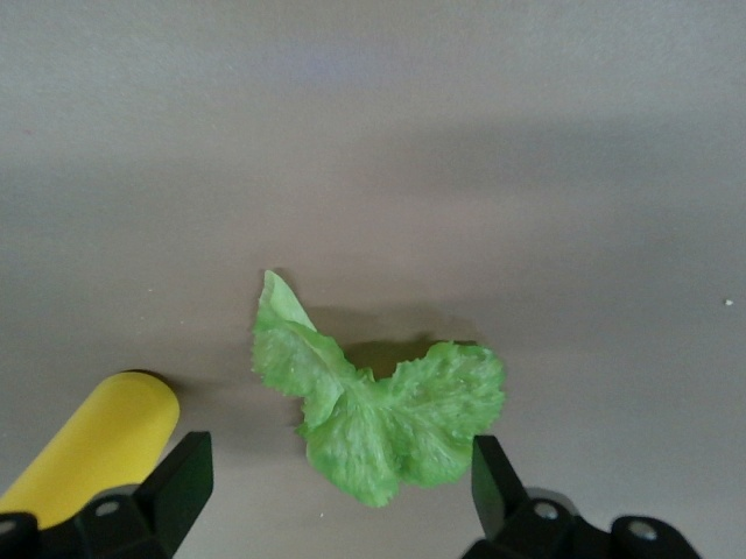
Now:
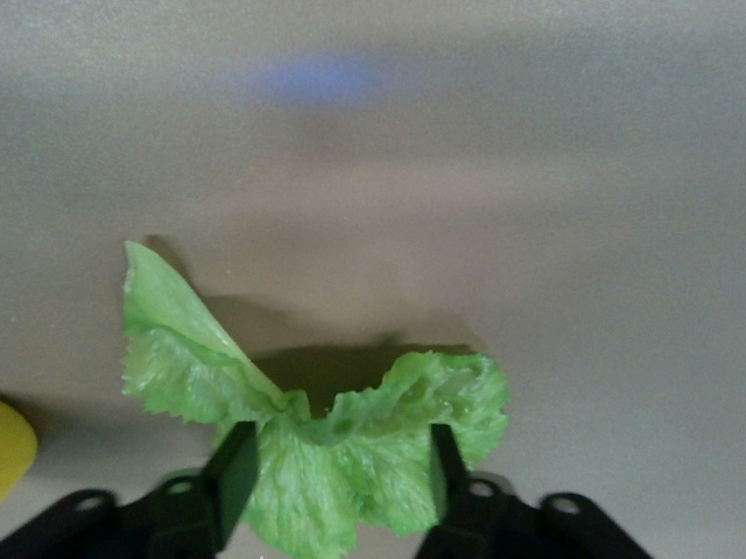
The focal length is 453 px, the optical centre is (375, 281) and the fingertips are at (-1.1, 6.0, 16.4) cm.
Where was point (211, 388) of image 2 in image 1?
[306, 369]
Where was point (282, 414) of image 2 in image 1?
[351, 388]
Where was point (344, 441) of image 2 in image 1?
[391, 410]
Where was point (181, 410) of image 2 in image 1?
[284, 385]
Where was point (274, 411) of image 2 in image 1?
[346, 386]
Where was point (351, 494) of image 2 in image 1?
[393, 456]
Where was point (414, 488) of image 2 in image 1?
[440, 445]
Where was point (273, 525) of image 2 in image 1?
[342, 470]
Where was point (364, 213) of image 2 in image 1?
[409, 249]
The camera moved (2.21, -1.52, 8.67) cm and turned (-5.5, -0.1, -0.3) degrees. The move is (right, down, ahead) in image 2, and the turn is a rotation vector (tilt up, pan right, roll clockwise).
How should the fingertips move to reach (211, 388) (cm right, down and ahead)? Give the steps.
Match in image 1: (306, 369)
Lens distortion: small
With the camera's turn undone = (306, 369) rotated by (5.5, 0.1, 0.3) degrees = (307, 324)
Disparity in x = 307 - 211 = 96 px
Pixels from centre = 307 - 375 = -68 px
Depth = (focal length * move right - pixels from centre * move ahead) / disparity = (453 * 2.21 - (-68) * 8.67) / 96 = (1001.13 - (-589.56)) / 96 = 1590.69 / 96 = 16.6 cm
Right of the camera = (x - centre x) * depth / focal length = (211 - 375) * 16.6 / 453 = -6.0 cm
Down from the camera = (y - centre y) * depth / focal length = (388 - 281) * 16.6 / 453 = 3.9 cm
From the fingertips = (right, down, depth) - fingertips = (-6.0, 3.9, 16.6) - (-1.1, 6.0, 16.4) = (-4.9, -2.1, 0.2) cm
If I closed now, would that point be between the fingertips? no
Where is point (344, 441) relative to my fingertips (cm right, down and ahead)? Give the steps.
Match in image 1: (391, 410)
Lens distortion: small
With the camera's turn undone = (391, 410) rotated by (5.5, 0.1, 0.3) degrees = (391, 364)
Disparity in y = 364 - 441 = -77 px
Pixels from centre = 364 - 281 = 83 px
Depth = (focal length * move down - pixels from centre * move ahead) / disparity = (453 * (-1.52) - 83 * 8.67) / (-77) = (-688.56 - 719.61) / (-77) = -1408.17 / (-77) = 18.3 cm
Right of the camera = (x - centre x) * depth / focal length = (344 - 375) * 18.3 / 453 = -1.3 cm
Down from the camera = (y - centre y) * depth / focal length = (441 - 281) * 18.3 / 453 = 6.5 cm
From the fingertips = (right, down, depth) - fingertips = (-1.3, 6.5, 18.3) - (-1.1, 6.0, 16.4) = (-0.2, 0.5, 1.9) cm
If I closed now, would that point be between the fingertips? no
